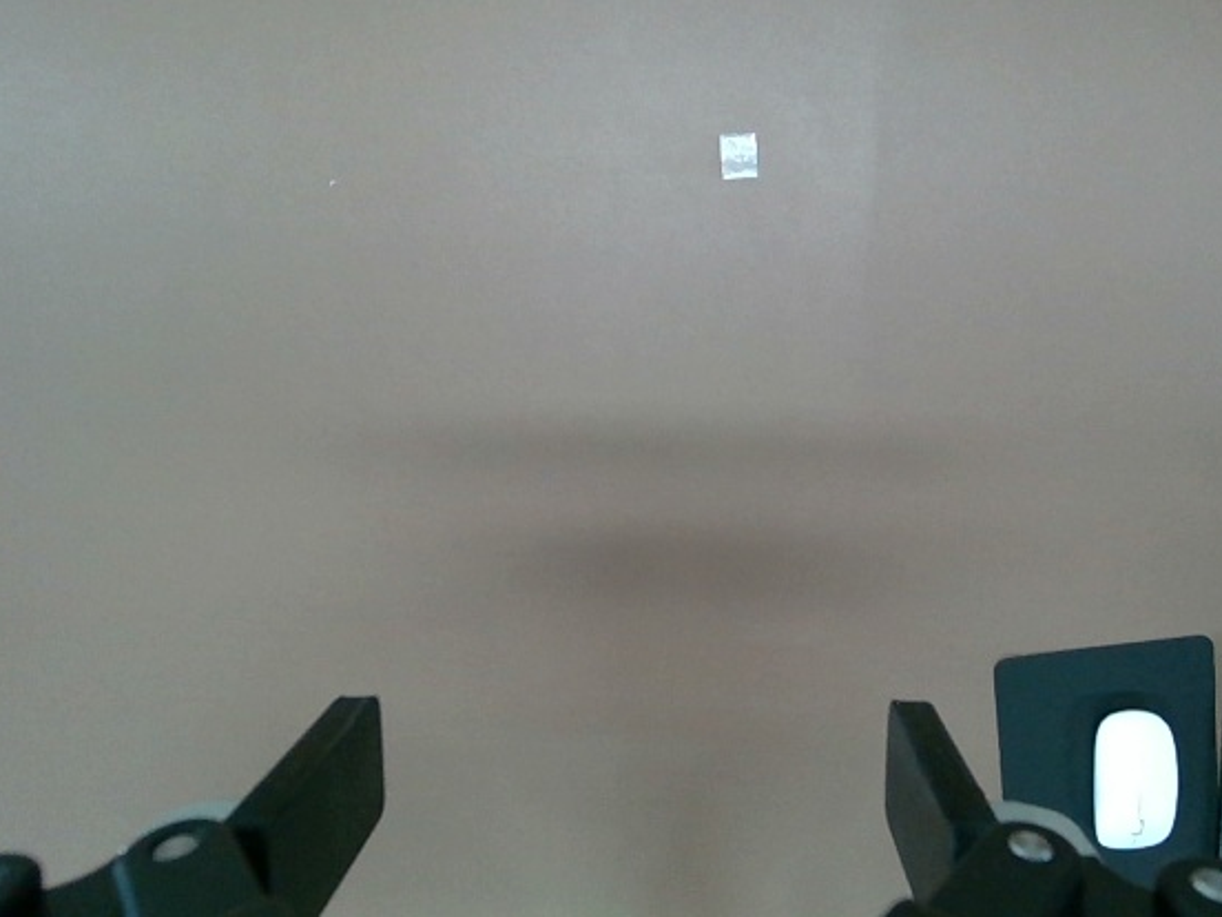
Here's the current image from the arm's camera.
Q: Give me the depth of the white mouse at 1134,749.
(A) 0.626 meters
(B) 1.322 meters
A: (A) 0.626 meters
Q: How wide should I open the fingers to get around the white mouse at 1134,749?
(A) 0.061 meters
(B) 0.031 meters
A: (A) 0.061 meters
